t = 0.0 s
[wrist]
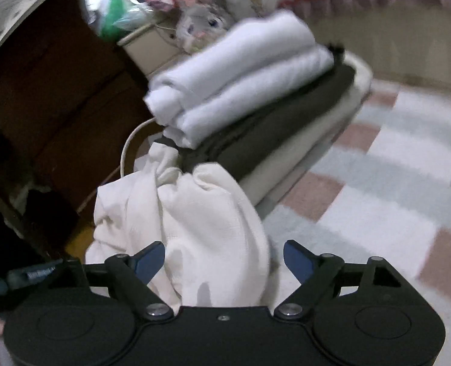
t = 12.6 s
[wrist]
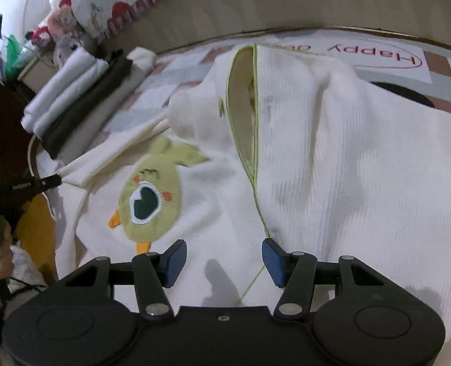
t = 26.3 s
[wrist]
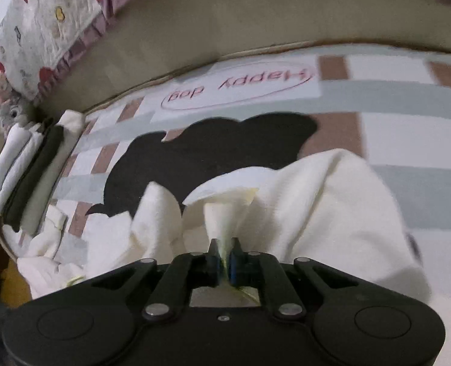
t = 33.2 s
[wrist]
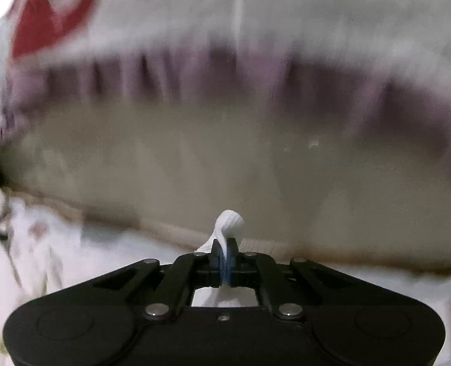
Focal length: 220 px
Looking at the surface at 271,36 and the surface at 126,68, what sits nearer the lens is the surface at 271,36.
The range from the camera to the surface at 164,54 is 16 cm.
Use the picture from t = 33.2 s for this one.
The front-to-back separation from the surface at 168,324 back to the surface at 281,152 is 14 cm.
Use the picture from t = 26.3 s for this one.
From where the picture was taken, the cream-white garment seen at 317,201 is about 15 cm away.
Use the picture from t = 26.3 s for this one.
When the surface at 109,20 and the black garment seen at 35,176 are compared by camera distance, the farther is the black garment seen at 35,176.
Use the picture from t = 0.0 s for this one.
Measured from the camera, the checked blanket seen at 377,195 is 26 cm away.
